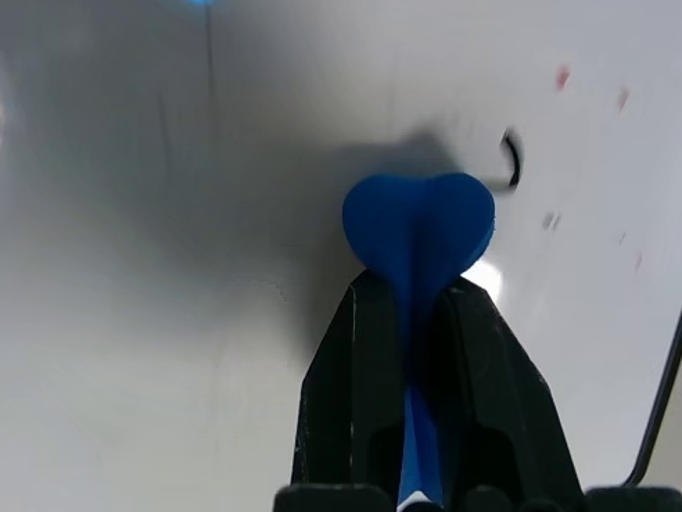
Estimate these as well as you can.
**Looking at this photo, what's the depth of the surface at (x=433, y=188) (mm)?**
about 116 mm

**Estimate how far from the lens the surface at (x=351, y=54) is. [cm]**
about 12.3 cm

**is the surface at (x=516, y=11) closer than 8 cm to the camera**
no

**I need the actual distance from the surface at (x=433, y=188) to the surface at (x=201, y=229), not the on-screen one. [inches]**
about 2.2 in

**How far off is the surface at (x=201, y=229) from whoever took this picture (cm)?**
about 13.2 cm

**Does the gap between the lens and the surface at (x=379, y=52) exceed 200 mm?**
no

